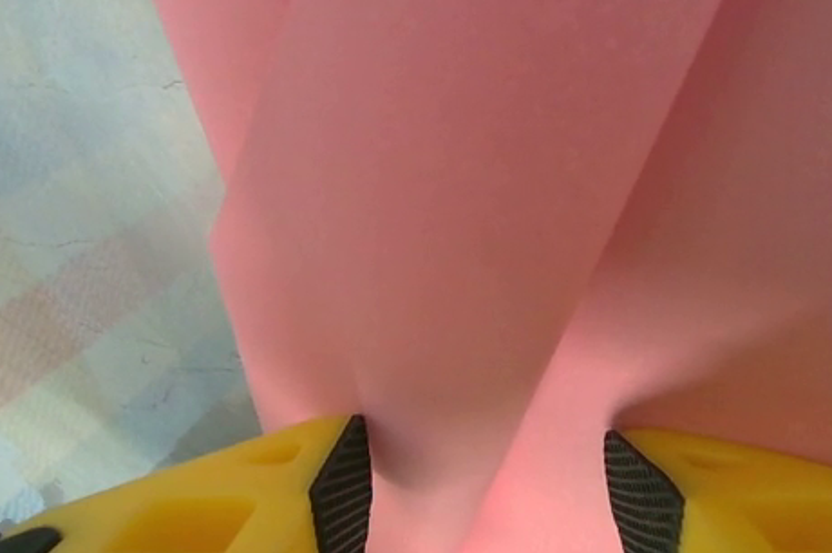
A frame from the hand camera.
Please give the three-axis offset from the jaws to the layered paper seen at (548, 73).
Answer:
right: 0.4 centimetres, then up: 5.4 centimetres, then back: 0.9 centimetres
